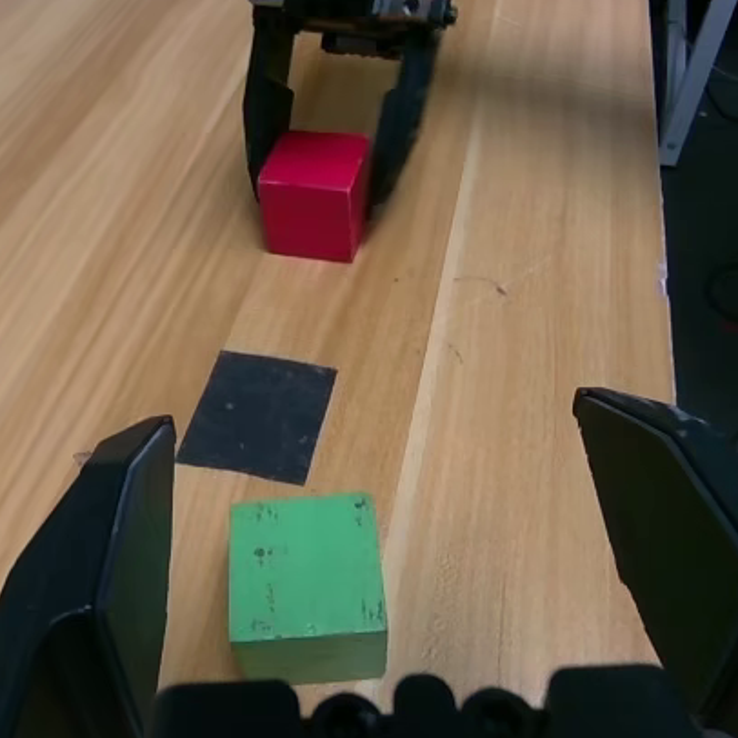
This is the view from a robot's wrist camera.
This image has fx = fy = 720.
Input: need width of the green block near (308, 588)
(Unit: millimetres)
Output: 41 millimetres.
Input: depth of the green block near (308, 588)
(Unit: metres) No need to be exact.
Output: 0.19 metres.
